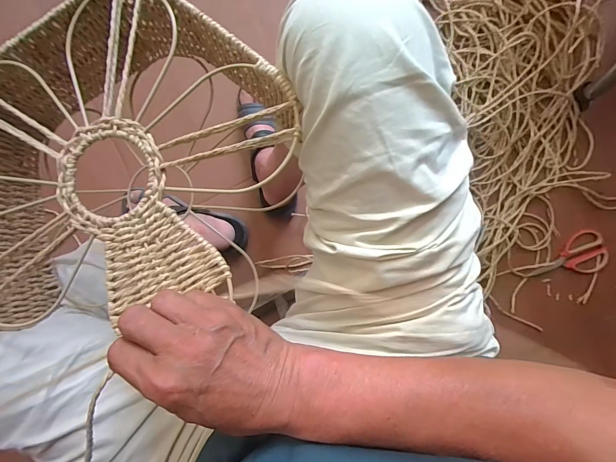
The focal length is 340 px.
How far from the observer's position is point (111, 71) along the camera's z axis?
11.75 inches

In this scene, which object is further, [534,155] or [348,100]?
[534,155]

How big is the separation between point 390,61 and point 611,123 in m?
0.756

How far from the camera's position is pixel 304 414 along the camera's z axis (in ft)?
0.775

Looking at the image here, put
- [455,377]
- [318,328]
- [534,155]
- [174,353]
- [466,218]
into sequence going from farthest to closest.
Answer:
[534,155]
[318,328]
[466,218]
[455,377]
[174,353]

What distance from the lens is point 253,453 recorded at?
0.865ft

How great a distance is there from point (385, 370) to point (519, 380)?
0.085 metres

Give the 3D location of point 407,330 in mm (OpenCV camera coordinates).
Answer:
(86, 89, 305)

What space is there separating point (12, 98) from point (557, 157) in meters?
0.915

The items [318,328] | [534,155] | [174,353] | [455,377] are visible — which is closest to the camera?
[174,353]

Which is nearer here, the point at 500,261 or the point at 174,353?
the point at 174,353

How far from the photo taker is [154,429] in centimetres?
33.7

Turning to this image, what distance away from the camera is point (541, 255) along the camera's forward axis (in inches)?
29.83

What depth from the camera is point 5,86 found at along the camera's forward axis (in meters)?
0.338

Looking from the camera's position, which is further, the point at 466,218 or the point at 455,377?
the point at 466,218

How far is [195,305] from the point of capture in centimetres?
24.5

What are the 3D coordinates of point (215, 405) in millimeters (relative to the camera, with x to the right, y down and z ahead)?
(-62, 116, 216)

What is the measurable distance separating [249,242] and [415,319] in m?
0.515

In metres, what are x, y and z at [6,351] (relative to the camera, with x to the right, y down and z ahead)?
(-0.282, 0.113, 0.291)

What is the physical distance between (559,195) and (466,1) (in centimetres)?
42.9

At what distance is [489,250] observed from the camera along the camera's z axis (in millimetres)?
728

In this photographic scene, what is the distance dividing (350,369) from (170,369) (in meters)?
0.125

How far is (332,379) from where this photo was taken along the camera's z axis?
241 millimetres
